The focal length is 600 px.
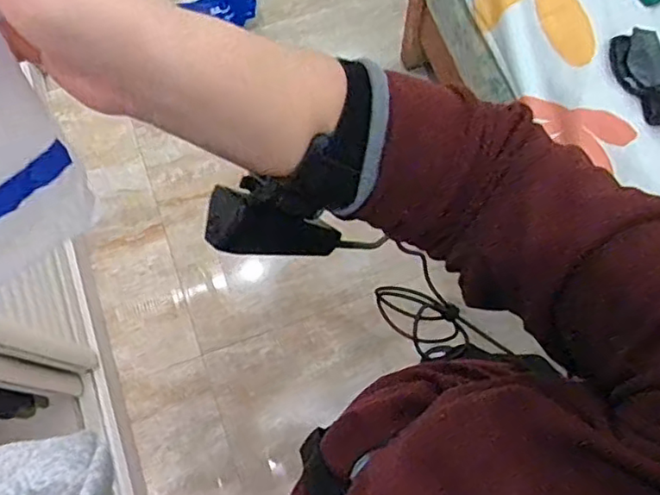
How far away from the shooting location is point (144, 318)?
4.725 ft

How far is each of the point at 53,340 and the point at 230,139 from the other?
1.02 meters

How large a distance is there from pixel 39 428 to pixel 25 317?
0.34 metres

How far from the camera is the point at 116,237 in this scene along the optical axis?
146.2cm

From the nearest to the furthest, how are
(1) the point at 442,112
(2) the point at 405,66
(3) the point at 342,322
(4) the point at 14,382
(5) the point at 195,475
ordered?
1. (1) the point at 442,112
2. (4) the point at 14,382
3. (5) the point at 195,475
4. (3) the point at 342,322
5. (2) the point at 405,66

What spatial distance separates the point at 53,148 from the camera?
0.847ft

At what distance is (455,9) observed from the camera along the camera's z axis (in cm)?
110.6

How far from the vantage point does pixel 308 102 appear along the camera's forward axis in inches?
10.36

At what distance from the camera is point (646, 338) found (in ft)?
0.76

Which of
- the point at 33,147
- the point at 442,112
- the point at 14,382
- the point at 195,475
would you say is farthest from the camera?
the point at 195,475

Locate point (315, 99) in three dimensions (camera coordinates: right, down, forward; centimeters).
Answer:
(-0.6, -6.5, 26.4)

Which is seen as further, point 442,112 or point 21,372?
point 21,372

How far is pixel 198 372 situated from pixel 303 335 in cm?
25.4

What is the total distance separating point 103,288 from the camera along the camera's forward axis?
1.45 m

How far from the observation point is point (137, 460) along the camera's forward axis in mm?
1331

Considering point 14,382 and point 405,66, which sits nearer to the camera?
point 14,382

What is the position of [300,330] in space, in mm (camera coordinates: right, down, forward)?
(-69, 196, 1423)

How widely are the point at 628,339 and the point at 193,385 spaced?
1.26 metres

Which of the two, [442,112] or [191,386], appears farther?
[191,386]

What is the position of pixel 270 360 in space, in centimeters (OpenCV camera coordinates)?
(-13.7, 26.2, 139.7)

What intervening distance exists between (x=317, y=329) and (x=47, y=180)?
1198 mm

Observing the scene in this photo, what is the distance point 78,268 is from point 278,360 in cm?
49.4

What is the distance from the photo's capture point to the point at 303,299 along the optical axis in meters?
1.47
